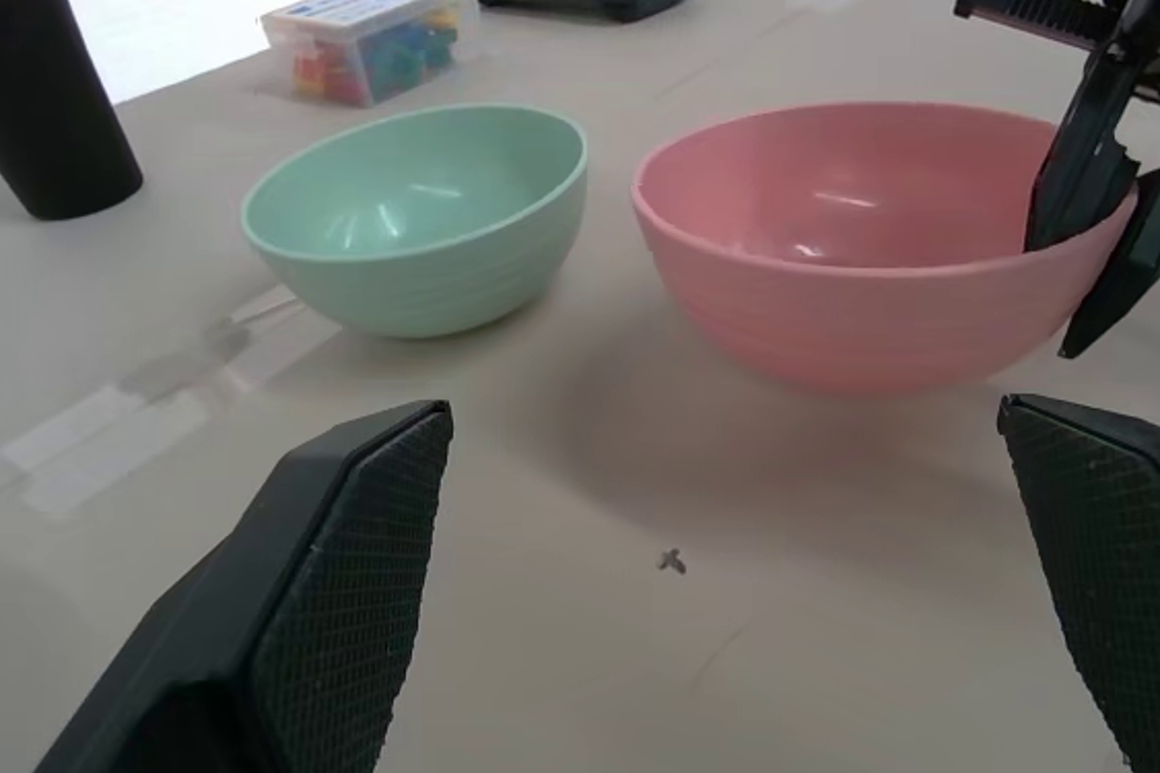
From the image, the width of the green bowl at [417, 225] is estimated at 114 millimeters.
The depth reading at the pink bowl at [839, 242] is 299 millimeters.
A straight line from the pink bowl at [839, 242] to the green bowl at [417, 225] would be 191 millimeters long.
